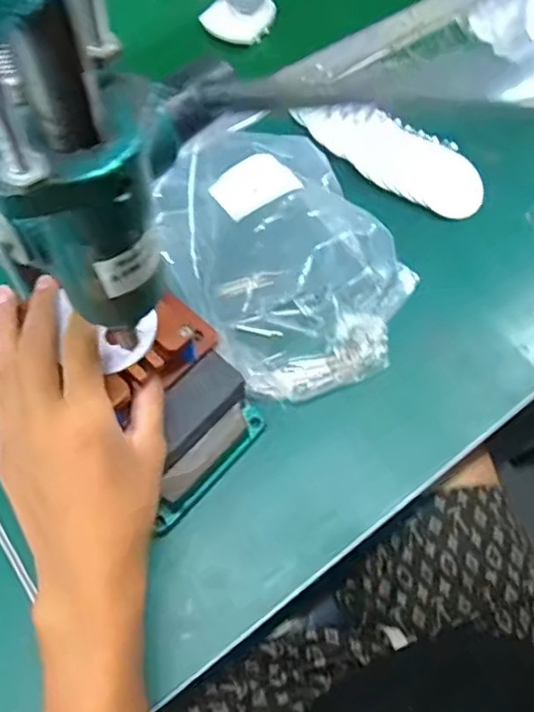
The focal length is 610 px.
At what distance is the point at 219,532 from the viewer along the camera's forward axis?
0.407m

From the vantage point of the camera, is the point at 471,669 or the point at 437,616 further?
the point at 437,616

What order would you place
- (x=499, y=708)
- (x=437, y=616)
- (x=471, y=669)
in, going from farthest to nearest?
(x=437, y=616) → (x=471, y=669) → (x=499, y=708)

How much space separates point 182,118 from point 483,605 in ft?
1.546

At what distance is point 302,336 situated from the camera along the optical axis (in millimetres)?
465

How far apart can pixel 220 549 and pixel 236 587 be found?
26 mm

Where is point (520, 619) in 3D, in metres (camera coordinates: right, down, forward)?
(0.217, 0.225, 0.532)

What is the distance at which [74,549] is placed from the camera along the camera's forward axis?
11.98 inches

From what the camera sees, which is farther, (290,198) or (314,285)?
(314,285)

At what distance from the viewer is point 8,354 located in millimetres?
327

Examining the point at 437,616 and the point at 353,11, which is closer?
the point at 437,616

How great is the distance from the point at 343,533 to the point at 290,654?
0.582ft

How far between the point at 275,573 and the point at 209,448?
91 mm

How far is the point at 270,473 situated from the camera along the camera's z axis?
0.423 metres

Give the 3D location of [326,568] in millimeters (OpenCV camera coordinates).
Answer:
(39, 139, 405)

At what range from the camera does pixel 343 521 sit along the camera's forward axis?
0.419m

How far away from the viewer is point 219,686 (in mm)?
509

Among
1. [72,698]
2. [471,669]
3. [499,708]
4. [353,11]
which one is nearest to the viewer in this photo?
[72,698]

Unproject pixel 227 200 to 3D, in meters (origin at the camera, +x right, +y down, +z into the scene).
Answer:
(-0.027, -0.108, 0.422)

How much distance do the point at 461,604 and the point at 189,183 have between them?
0.419 m

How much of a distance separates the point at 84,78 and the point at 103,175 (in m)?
0.028

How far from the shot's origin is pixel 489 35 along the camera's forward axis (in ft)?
2.039

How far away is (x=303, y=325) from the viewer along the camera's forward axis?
47.0cm
